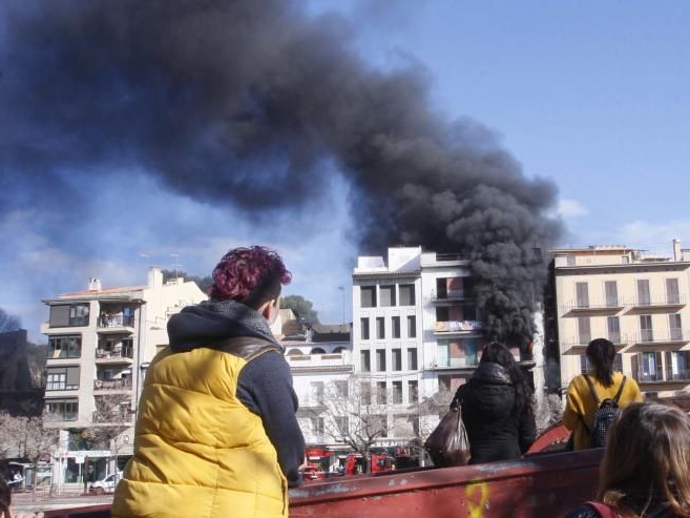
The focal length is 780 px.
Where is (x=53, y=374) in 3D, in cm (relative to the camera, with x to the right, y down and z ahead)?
(-2002, 792, 5220)

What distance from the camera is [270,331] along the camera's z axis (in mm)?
2099

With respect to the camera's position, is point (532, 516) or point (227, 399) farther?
point (532, 516)

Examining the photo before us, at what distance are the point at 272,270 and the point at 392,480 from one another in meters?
0.69

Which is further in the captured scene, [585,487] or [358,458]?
[358,458]

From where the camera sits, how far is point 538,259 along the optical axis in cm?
5348

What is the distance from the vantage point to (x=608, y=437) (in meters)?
1.96

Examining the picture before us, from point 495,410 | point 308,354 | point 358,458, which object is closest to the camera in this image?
point 495,410

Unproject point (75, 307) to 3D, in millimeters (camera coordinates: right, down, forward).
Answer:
(-18903, 3385, 53527)

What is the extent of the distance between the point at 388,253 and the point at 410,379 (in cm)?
1053

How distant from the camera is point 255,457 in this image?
1.92 metres

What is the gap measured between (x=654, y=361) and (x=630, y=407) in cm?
5082

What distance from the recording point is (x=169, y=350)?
2.11m

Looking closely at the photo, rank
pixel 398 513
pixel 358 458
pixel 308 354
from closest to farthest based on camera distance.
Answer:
pixel 398 513 → pixel 358 458 → pixel 308 354

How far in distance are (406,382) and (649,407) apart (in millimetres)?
49152

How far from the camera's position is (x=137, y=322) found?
52.6m

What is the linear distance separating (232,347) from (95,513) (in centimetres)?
59

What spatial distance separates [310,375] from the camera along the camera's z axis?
161ft

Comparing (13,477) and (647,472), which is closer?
(647,472)

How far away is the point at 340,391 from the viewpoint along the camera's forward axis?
46.3 m

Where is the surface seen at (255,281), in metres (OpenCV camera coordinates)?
(-0.25, 0.06, 2.18)

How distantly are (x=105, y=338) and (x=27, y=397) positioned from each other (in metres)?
11.1

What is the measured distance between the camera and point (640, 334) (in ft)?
161
